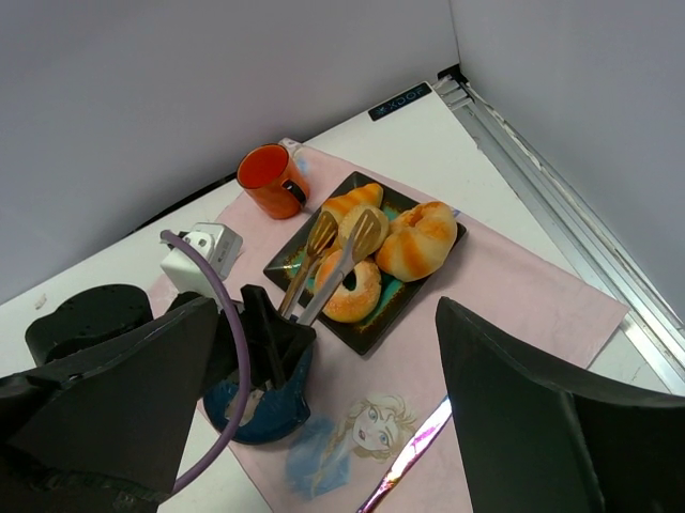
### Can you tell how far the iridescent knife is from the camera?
~17.3 inches

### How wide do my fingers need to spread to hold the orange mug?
~3.1 inches

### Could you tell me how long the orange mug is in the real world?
~4.5 inches

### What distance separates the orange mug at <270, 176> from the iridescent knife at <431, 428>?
~16.7 inches

